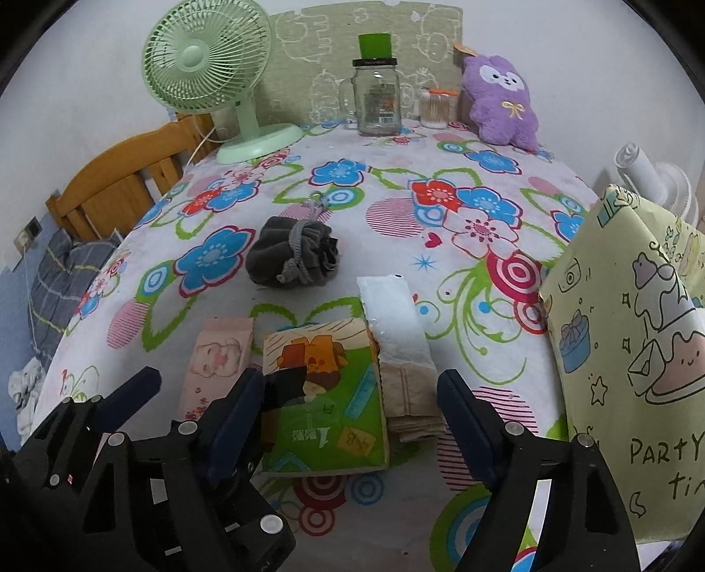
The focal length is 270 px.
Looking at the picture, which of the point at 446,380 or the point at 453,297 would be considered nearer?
the point at 446,380

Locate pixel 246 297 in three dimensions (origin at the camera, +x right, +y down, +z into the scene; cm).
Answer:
(-7.6, -0.3, 18.8)

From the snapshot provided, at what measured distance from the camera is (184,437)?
0.206 feet

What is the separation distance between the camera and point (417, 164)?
30.2 centimetres

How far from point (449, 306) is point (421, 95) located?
445mm

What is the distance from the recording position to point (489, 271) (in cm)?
17.9

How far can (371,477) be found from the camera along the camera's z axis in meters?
0.108

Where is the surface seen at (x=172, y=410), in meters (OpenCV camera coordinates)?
(-0.112, 0.069, 0.135)

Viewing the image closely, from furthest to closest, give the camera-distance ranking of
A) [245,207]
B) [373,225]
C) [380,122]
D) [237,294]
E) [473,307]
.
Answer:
[380,122] > [245,207] > [373,225] > [237,294] > [473,307]

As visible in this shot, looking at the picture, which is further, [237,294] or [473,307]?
[237,294]

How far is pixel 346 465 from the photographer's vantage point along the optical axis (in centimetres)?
9.1

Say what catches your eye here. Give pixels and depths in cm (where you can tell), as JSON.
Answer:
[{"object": "glass jar", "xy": [377, 106]}, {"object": "yellow gift bag", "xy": [626, 352]}, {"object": "white packet", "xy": [392, 317], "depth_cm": 14.0}, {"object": "flowered tablecloth", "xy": [398, 268]}, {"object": "green tissue pack", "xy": [326, 396], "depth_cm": 10.8}, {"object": "grey drawstring pouch", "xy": [291, 255], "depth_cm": 16.2}]

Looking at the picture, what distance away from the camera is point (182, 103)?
0.886ft

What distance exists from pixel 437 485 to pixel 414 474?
0.043 feet

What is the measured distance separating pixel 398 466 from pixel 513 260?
0.170 meters

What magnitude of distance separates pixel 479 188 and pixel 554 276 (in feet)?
0.558

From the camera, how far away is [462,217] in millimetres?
221

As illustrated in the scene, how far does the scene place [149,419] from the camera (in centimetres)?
13.0
